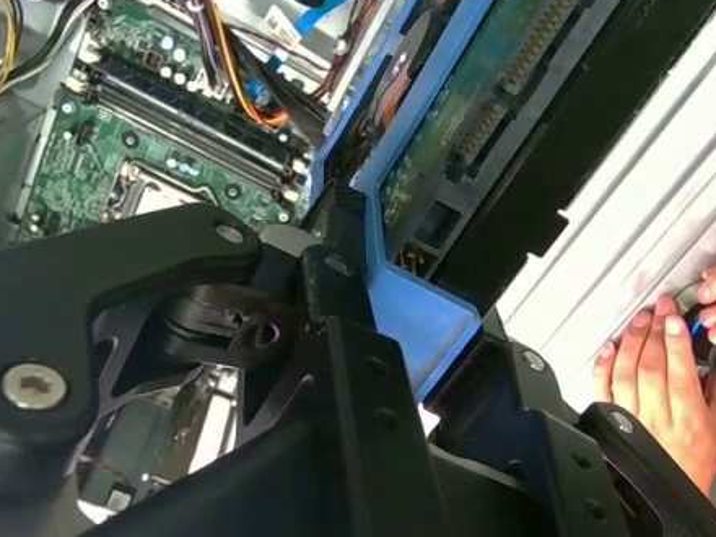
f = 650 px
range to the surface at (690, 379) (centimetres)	47.6
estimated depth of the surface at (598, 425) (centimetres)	11.9
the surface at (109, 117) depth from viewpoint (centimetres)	42.7
